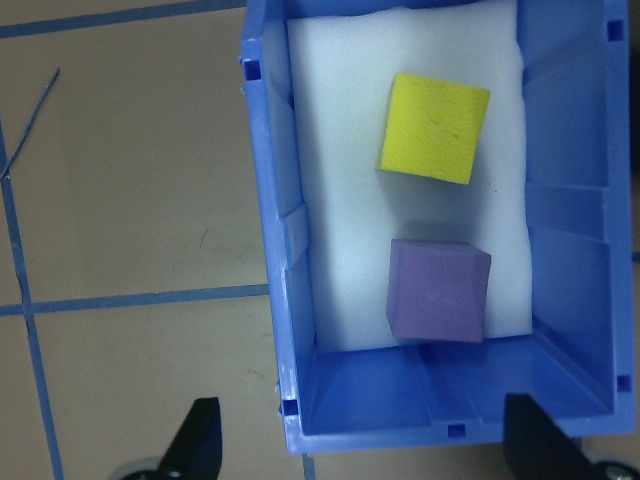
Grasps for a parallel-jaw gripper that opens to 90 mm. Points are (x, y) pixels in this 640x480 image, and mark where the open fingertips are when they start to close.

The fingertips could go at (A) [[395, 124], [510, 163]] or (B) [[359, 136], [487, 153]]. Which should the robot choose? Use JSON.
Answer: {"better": "B", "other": "finger_hits_object"}

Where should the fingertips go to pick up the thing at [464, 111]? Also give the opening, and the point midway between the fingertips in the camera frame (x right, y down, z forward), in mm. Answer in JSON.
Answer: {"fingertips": [[367, 124], [482, 144]], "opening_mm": 81, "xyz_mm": [70, -73, 320]}

